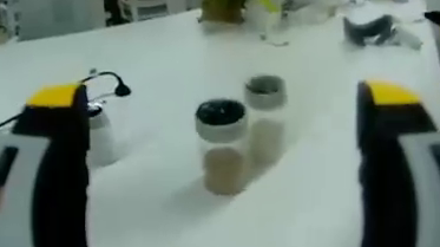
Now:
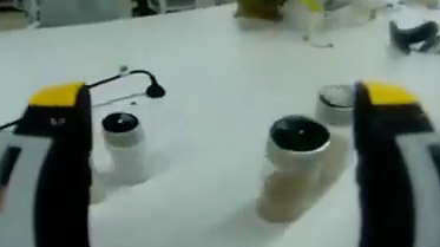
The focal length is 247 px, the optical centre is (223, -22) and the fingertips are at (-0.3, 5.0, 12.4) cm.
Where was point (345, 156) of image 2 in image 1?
[282, 140]
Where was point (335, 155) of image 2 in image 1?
[272, 138]
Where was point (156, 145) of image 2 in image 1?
[122, 136]
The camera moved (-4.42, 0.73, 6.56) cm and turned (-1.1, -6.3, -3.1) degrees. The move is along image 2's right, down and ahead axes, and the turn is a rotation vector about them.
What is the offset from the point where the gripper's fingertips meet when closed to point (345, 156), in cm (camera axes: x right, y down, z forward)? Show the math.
In image 1: (282, 140)
Lens distortion: too large to triangulate
Estimated depth ≈ 20.4 cm
Right of the camera ≈ 14.1 cm
Down from the camera ≈ 20.7 cm
Offset = (right, down, depth) − fingertips = (14.1, 20.7, 20.4) − (-0.3, 5.0, 12.4) = (14.4, 15.7, 8.0) cm
Would closing now pinch that exact spot? no
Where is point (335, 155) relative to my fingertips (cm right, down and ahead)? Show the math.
In image 1: (272, 138)
Lens distortion: too large to triangulate
Estimated depth ≈ 19.9 cm
Right of the camera ≈ 12.4 cm
Down from the camera ≈ 19.6 cm
Offset = (right, down, depth) − fingertips = (12.4, 19.6, 19.9) − (-0.3, 5.0, 12.4) = (12.7, 14.6, 7.5) cm
Would closing now pinch that exact spot? no
